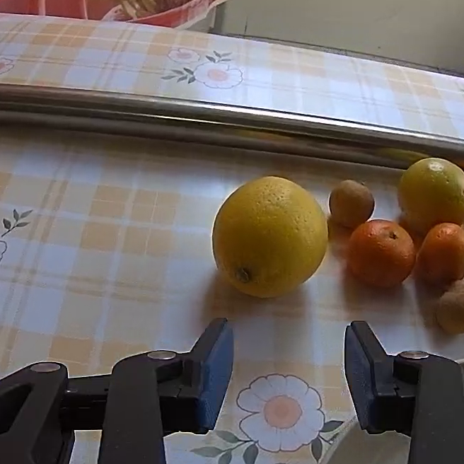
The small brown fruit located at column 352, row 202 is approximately three centimetres in width.
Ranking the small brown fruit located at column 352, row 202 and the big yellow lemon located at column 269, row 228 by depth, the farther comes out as the small brown fruit.
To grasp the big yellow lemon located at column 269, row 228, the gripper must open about six centimetres.
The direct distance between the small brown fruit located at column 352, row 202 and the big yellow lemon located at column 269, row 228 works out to eight centimetres.
